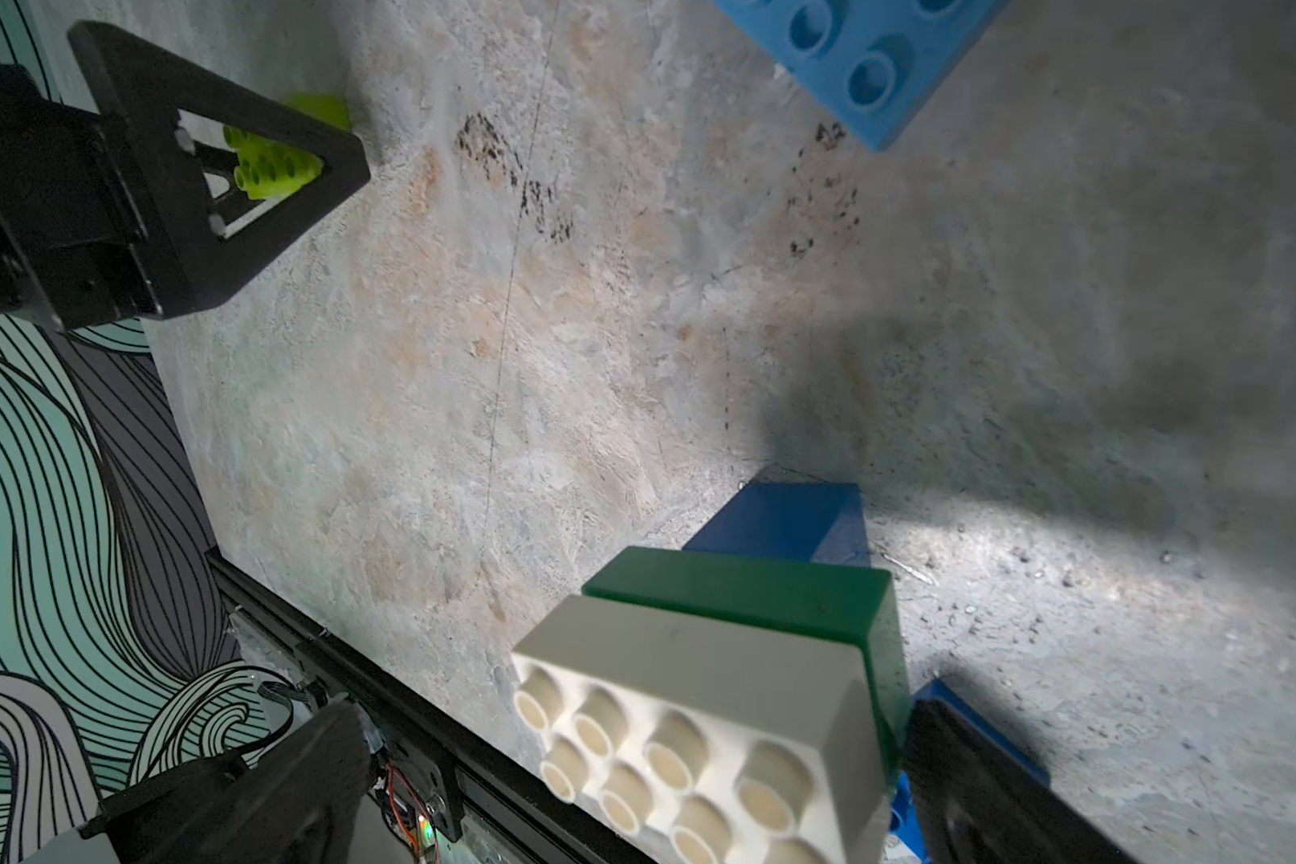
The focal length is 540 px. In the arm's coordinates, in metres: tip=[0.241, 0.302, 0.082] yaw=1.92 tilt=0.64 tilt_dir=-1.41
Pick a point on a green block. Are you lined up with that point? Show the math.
Green block: pixel (823, 601)
Where the gripper would land if lowered vertically: (629, 732)
Gap right in the picture ≈ 0.022 m
Gap up in the picture ≈ 0.019 m
Picture right, in the arm's axes = (cos(yaw), sin(yaw)) = (cos(1.92), sin(1.92)) = (-0.342, 0.940)
Picture up, in the arm's axes = (-sin(yaw), cos(yaw)) = (-0.940, -0.342)
Move = gap right × picture right + gap up × picture up = 0.022 × (-0.342, 0.940) + 0.019 × (-0.940, -0.342) = (-0.025, 0.014) m
Goal = tip + move = (0.241, 0.302) + (-0.025, 0.014) = (0.216, 0.316) m
Distance to move = √((-0.025)² + 0.014²) = 0.029 m
Lined up (within 0.02 m)? 0.029 ≥ 0.02, so no
